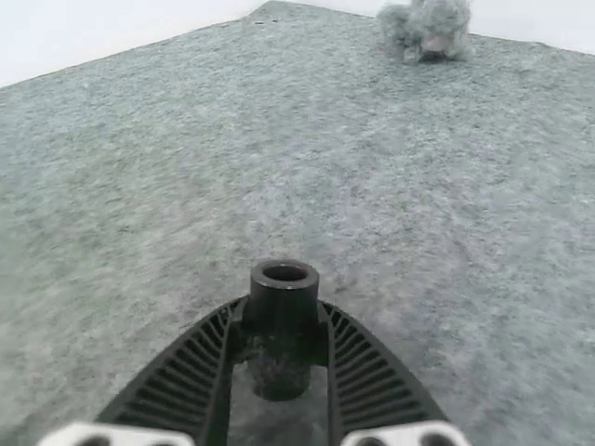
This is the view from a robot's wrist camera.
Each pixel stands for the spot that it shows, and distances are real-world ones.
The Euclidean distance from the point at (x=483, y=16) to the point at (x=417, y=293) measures 41 cm.
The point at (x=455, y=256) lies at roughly 17 cm from the camera.
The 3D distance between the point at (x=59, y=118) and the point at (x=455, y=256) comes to 30 cm.
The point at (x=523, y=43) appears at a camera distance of 38 cm.
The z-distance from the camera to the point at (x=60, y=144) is 28 cm.
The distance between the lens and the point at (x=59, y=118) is 31 cm.
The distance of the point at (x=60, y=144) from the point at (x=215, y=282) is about 19 cm.
